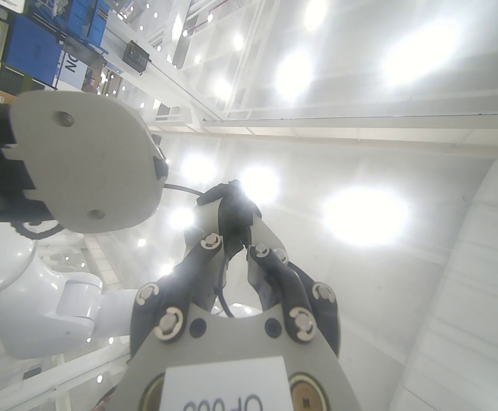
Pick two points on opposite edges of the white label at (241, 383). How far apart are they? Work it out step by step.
Actual size ≈ 3.6 cm
Endpoints: (163, 383), (288, 383)
Apparent size = 288 - 163 = 125 px
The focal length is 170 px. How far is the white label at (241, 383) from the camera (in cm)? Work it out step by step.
Depth = focal length · actual size / apparent size = 170 · 3.6 / 125 = 4.9 cm
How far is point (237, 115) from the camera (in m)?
5.372
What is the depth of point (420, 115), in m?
3.210
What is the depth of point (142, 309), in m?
0.066
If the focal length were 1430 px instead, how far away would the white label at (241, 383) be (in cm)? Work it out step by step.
Depth = focal length · actual size / apparent size = 1430 · 3.6 / 125 = 41.2 cm
